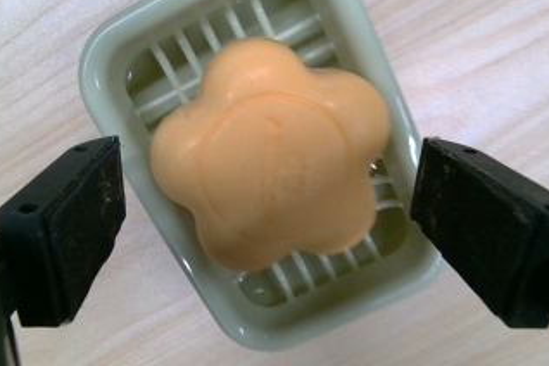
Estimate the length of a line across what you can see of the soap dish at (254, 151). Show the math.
Physical size ≈ 8.8 cm
Opposite edges: (143, 202), (398, 87)
Apparent size = √((398 - 143)² + (202 - 87)²) = 280 px
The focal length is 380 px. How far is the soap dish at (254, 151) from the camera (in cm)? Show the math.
Distance from the camera = focal length · physical size / apparent size = 380 · 8.8 / 280 = 11.9 cm
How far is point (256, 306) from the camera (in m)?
0.14
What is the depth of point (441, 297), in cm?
16.3
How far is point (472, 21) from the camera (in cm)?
13.6
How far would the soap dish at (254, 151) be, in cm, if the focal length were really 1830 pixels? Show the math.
Distance from the camera = focal length · physical size / apparent size = 1830 · 8.8 / 280 = 57.5 cm
